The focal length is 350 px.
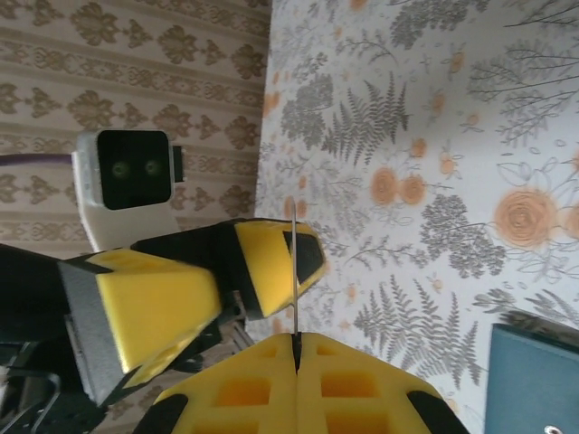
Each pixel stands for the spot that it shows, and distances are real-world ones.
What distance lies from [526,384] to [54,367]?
0.311 meters

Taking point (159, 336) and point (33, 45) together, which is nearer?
point (159, 336)

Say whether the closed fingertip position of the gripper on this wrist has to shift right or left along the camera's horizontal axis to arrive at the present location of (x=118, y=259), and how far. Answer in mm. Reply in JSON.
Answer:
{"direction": "left", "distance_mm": 70}

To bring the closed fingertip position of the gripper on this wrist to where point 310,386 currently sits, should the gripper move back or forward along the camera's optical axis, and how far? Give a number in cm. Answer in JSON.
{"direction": "back", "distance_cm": 2.8}

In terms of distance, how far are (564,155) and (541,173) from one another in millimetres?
17

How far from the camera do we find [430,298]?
316 millimetres

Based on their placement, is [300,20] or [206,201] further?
[206,201]

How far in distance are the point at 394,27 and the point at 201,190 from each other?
0.470 metres

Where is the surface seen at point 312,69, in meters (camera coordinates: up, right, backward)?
(0.215, 0.030, -0.513)

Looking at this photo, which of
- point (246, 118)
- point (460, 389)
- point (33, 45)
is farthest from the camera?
point (246, 118)

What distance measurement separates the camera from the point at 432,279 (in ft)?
1.032

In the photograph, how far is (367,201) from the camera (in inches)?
15.61

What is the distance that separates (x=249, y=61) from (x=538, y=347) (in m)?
0.681

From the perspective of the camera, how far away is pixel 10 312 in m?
0.198

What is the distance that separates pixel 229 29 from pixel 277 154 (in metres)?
0.288

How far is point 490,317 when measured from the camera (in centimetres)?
26.5

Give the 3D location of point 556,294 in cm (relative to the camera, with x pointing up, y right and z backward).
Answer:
(-5.0, 17.2, -22.7)

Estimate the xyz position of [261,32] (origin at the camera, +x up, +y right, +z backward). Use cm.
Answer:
(37.8, -6.2, -71.9)

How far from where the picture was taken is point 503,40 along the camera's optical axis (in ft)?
0.862

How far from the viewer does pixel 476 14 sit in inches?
11.14

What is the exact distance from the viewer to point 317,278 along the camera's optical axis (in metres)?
0.183

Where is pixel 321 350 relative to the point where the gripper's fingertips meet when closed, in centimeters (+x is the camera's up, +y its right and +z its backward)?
(0.5, 0.6, 1.2)

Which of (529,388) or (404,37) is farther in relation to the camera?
(404,37)

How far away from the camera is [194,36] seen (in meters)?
0.661

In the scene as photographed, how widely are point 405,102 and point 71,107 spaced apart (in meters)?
0.546

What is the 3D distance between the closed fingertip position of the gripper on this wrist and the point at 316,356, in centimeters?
1.8

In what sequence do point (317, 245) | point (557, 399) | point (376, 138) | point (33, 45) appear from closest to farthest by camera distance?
point (317, 245) < point (557, 399) < point (376, 138) < point (33, 45)
